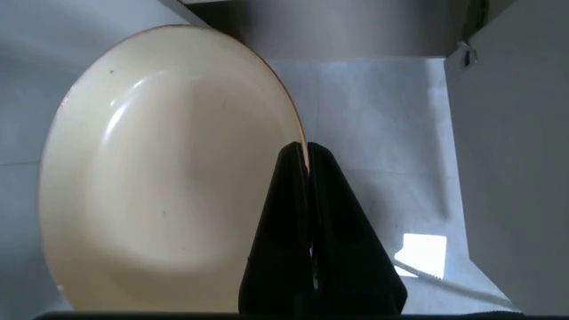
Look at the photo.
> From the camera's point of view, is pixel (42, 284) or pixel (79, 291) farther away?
pixel (42, 284)
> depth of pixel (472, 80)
407 millimetres
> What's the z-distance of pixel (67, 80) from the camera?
658 millimetres
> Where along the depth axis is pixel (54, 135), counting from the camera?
151 millimetres
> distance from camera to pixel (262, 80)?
144 millimetres
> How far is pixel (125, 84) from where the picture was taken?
163 millimetres
